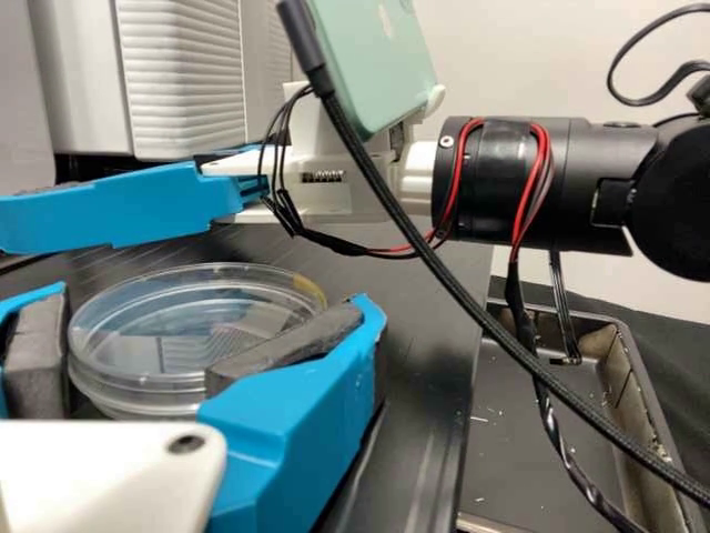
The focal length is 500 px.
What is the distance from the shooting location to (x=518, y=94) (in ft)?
2.00

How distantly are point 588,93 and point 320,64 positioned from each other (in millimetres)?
559

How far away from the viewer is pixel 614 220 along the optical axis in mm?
186

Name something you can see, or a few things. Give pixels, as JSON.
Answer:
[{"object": "black braided cable", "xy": [395, 210]}, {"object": "petri dish", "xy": [188, 322]}]

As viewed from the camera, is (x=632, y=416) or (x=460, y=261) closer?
(x=460, y=261)

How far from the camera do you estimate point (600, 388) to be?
464 millimetres

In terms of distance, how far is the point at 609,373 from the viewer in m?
0.46

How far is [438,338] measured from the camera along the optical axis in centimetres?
21.7

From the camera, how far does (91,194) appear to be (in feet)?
0.73

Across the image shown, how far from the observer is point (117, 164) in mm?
403

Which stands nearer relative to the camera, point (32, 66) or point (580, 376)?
point (32, 66)

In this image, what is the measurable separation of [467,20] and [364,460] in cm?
58.6

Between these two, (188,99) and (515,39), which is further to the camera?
(515,39)

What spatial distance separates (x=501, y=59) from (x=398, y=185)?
46.4cm

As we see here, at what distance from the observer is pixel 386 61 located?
18.5cm

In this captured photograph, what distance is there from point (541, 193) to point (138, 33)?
12.10 inches

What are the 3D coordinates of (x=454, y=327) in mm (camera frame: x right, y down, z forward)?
(47, 29, 227)

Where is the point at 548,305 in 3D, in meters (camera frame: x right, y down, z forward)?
(0.225, 0.049, 0.571)
